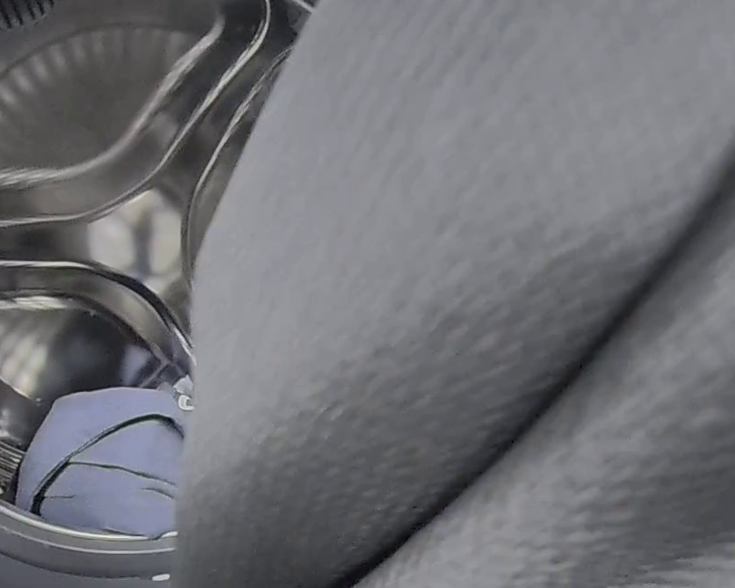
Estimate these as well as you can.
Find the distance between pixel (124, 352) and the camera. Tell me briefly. It's 46.2 cm away.
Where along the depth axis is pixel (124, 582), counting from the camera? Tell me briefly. Roughly 20.9 cm from the viewpoint.
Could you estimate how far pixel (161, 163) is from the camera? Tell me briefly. Close to 40.3 cm.
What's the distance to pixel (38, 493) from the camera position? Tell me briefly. It's 25.5 cm away.
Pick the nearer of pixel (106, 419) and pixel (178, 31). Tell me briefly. That would be pixel (106, 419).
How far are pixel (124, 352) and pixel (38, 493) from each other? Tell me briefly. Roughly 21.8 cm.
